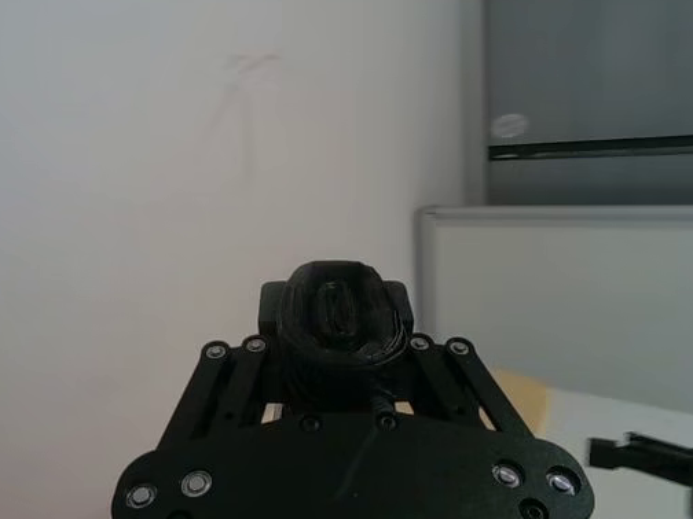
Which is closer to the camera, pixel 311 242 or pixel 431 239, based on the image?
pixel 311 242

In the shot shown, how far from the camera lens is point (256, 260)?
1.915 ft

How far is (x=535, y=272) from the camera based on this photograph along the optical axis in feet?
3.007

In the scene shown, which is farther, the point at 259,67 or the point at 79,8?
the point at 259,67

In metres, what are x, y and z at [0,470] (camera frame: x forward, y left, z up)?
(0.365, 0.239, -0.146)

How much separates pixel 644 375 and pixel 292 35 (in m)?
0.735

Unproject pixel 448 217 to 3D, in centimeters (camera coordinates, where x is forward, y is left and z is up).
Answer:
(96.5, -18.0, 7.4)

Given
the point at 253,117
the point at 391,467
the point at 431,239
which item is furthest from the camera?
the point at 431,239

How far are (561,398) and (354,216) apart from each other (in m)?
0.382

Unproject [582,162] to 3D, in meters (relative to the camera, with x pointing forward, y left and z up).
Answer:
(1.068, -0.459, 0.190)

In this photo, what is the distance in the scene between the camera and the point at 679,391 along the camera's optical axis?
84.9 centimetres

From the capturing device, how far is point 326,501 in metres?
0.097

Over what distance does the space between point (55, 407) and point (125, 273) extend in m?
0.114

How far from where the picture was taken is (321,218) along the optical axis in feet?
2.252

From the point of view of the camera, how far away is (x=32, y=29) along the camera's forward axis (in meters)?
0.364

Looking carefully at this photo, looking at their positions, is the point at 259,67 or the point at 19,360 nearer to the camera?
the point at 19,360

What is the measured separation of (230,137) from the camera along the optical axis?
1.774 ft

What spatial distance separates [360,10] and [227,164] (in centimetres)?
34.3

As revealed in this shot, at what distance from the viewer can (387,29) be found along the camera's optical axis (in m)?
0.801

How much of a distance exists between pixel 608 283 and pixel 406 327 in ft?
2.672

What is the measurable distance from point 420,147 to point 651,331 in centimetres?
46.5

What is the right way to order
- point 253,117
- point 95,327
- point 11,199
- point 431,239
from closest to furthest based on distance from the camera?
point 11,199, point 95,327, point 253,117, point 431,239

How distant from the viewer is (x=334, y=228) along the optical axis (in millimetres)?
716
